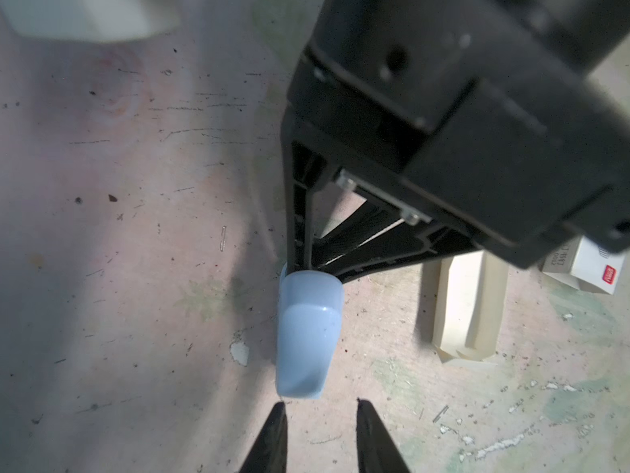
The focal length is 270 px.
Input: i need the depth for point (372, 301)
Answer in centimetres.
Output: 14.9 centimeters
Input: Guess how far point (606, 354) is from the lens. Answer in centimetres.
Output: 16.2 centimeters
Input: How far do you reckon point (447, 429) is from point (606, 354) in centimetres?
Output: 11.3 centimeters
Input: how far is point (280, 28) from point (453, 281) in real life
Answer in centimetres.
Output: 16.2 centimeters
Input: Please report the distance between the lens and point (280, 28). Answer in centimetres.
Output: 15.4 centimeters
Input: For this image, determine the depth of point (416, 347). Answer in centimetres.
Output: 15.0 centimeters
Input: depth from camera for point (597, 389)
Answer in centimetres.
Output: 16.0 centimeters
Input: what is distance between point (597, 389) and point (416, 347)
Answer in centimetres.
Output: 12.4 centimeters
